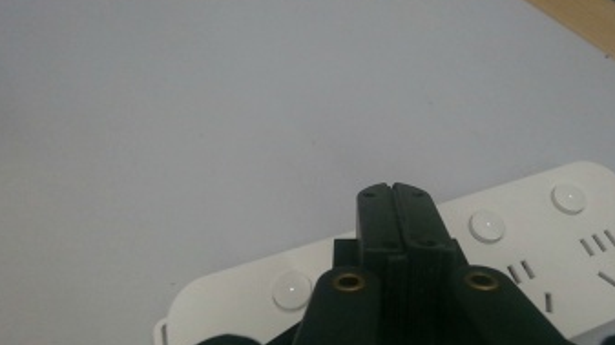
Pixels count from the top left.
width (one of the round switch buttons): 1.5 cm.
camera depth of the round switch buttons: 16.5 cm.
